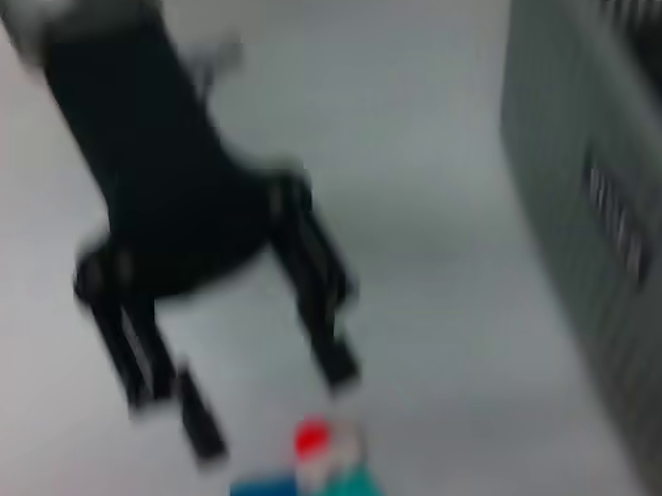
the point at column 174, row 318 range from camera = 0.42 m
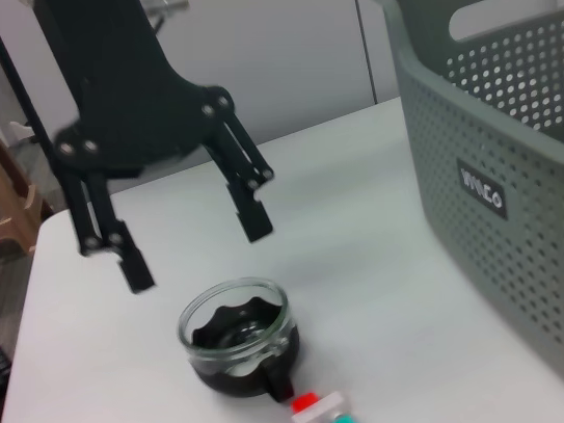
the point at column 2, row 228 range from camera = 2.39 m
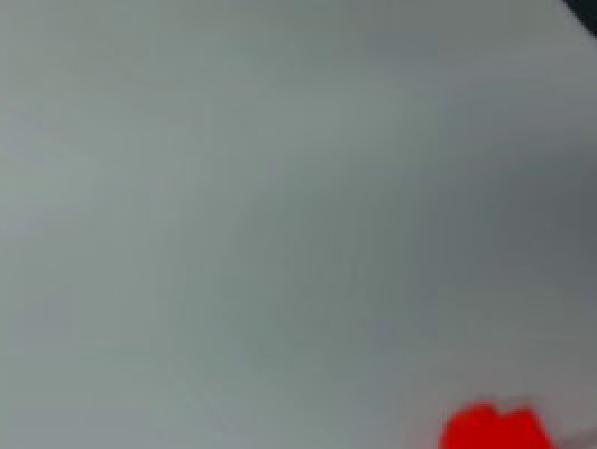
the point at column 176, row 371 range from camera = 0.24 m
